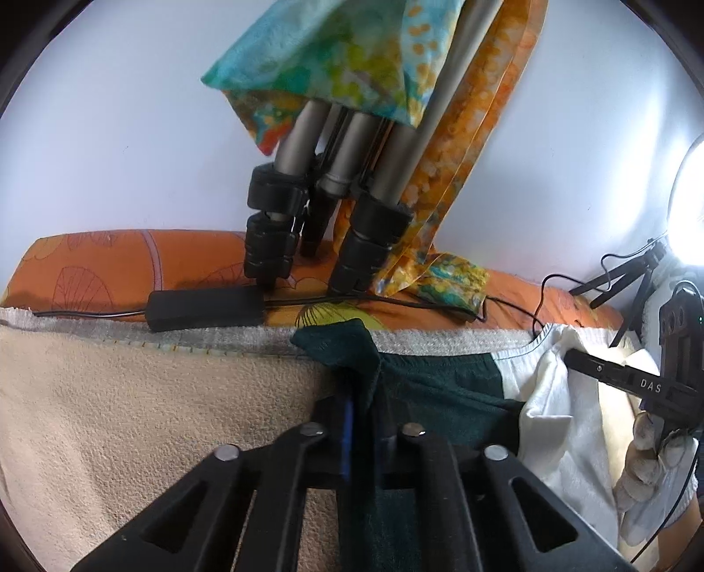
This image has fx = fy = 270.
Do you think point (308, 330) or point (435, 456) is closer to the camera?
=> point (435, 456)
Measured from the camera, is point (147, 456) farther than point (397, 315)?
=> no
Which is farther away in this picture, point (365, 313) or point (474, 96)?
=> point (365, 313)
Point (474, 96) and point (147, 456): distance? Report lengths in cm. Round it.
=> 23
Kindly provide the distance between point (435, 456) and point (397, 315). Report lengths in cm. Round it.
=> 12
What's the straight distance from point (365, 313) over to point (308, 330)? Report lengths in cm. Round it.
=> 5
the depth at point (399, 322)? Report lengths in cm. Round it.
=> 17
